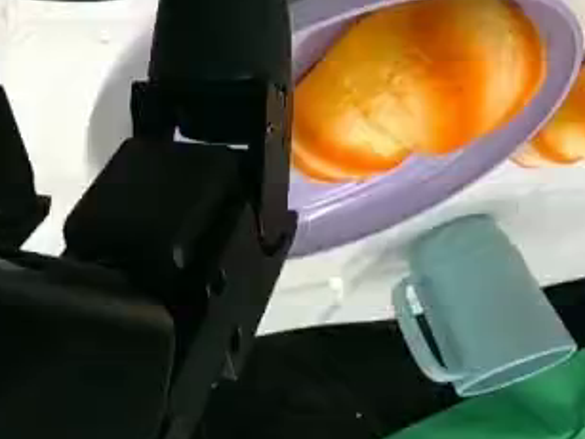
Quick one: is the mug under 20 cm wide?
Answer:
Yes.
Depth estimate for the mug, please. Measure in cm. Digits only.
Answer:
43.9
